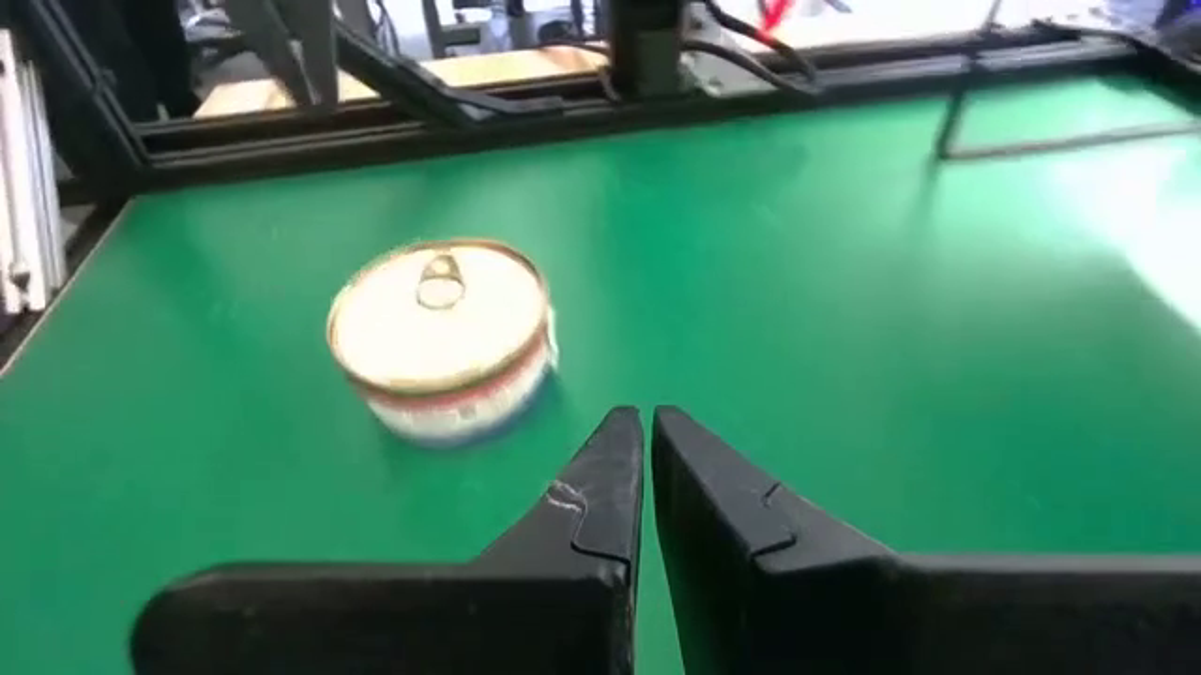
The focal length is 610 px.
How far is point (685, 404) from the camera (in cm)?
25.3
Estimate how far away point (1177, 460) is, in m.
0.221
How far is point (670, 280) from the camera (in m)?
0.311
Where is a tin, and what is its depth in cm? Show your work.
Location: (443, 334)
Edges: (362, 396), (537, 272)
Size in pixels = sqrt((537 - 362)^2 + (396 - 272)^2) = 214 px
Actual size ≈ 8.0 cm
Distance from the camera = focal length * actual size / size in pixels = 610 * 8.0 / 214 = 22.8 cm
